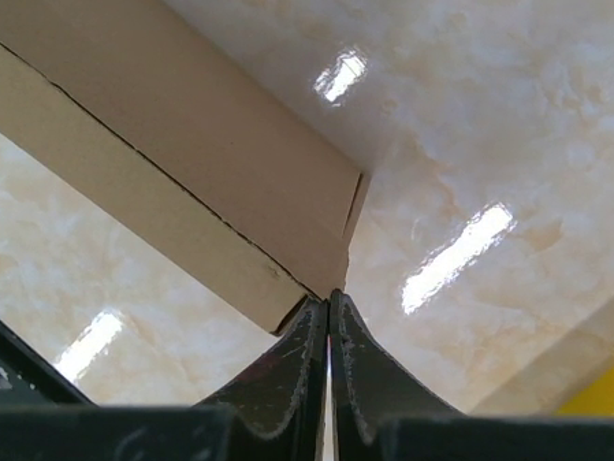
Prompt: What depth would a depth sensor at the camera report for the spot at (602, 149) (centimeters)? Tell me briefly.
Response: Depth: 26.1 cm.

Prompt: Which object has the greater depth, the spot at (595, 78) or the spot at (242, 285)? Answer in a sentence.
Response: The spot at (595, 78) is deeper.

Prompt: Looking at this photo, what's the depth of the spot at (36, 95) (centimeters)? Tell me briefly.
Response: Close to 15.7 cm.

Prompt: quick q: the spot at (38, 134) farther from cam than the spot at (371, 390)?
Response: yes

